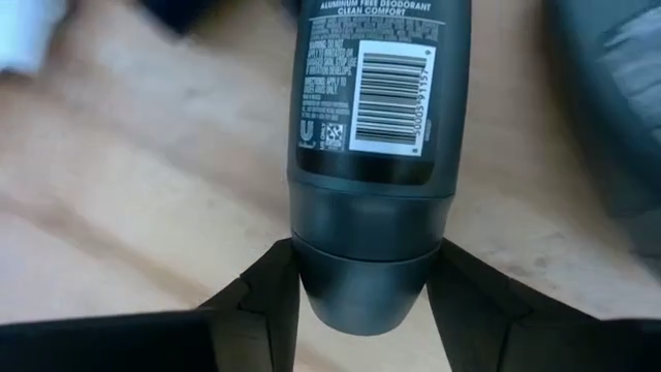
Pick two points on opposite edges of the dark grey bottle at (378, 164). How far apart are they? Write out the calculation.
Physical size ≈ 4.2 cm
Endpoints: (287, 159), (457, 170)
Size in the image = √((457 - 287)² + (170 - 159)²) = 170 px
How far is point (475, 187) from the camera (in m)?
0.114
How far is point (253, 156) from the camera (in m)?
0.121
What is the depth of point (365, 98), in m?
0.071
